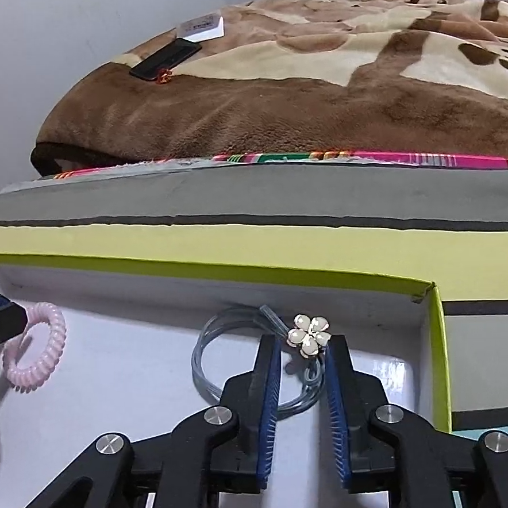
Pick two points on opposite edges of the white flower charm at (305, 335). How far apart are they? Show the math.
Actual size ≈ 1.5 cm
Edge pixels: (296, 346), (322, 317)
Apparent size = sqrt((322 - 296)^2 + (346 - 317)^2) = 39 px
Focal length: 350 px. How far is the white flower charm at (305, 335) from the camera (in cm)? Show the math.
Distance from the camera = focal length * actual size / apparent size = 350 * 1.5 / 39 = 13.5 cm
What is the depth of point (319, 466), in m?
0.112
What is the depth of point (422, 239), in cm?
17.7
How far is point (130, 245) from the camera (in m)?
0.205
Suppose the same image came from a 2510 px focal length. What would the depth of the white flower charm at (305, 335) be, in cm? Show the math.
Distance from the camera = focal length * actual size / apparent size = 2510 * 1.5 / 39 = 96.5 cm
